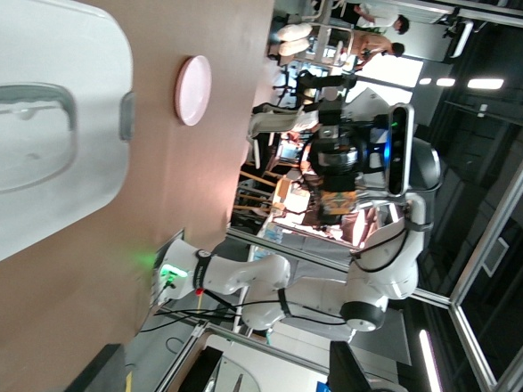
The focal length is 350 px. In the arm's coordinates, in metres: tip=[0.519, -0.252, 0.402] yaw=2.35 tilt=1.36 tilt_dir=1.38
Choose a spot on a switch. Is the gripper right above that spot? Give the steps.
Switch: pixel (339, 201)
Spot straight below the gripper: left of the picture
Error right in the picture ≈ 0.273 m
Error up in the picture ≈ -0.240 m
Picture right, in the arm's axes = (cos(yaw), sin(yaw)) = (cos(2.35), sin(2.35)) = (-0.703, 0.711)
Picture up, in the arm's axes = (-sin(yaw), cos(yaw)) = (-0.711, -0.703)
Move = error right * picture right + error up * picture up = 0.273 * (-0.703, 0.711) + (-0.240) * (-0.711, -0.703) = (-0.021, 0.363) m
New position = tip + move = (0.519, -0.252) + (-0.021, 0.363) = (0.498, 0.111) m
Length of the move = sqrt((-0.021)^2 + 0.363^2) = 0.364 m
Lined up (within 0.02 m)? 0.364 >= 0.02, so no
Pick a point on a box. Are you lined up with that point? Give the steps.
Box: pixel (44, 134)
Spot straight below the gripper: left of the picture
Error right in the picture ≈ 0.139 m
Error up in the picture ≈ -0.078 m
Picture right, in the arm's axes = (cos(yaw), sin(yaw)) = (cos(2.35), sin(2.35)) = (-0.703, 0.711)
Picture up, in the arm's axes = (-sin(yaw), cos(yaw)) = (-0.711, -0.703)
Move = error right * picture right + error up * picture up = 0.139 * (-0.703, 0.711) + (-0.078) * (-0.711, -0.703) = (-0.042, 0.154) m
New position = tip + move = (0.519, -0.252) + (-0.042, 0.154) = (0.477, -0.098) m
Length of the move = sqrt((-0.042)^2 + 0.154^2) = 0.160 m
Lined up (within 0.02 m)? 0.160 >= 0.02, so no
